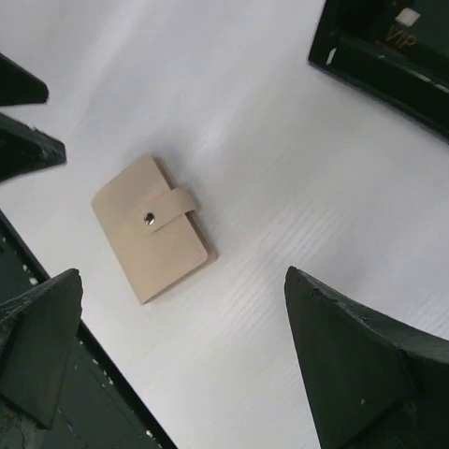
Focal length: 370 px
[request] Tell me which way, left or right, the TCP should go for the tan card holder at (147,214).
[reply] left
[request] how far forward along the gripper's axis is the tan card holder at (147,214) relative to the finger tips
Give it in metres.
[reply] 0.120 m
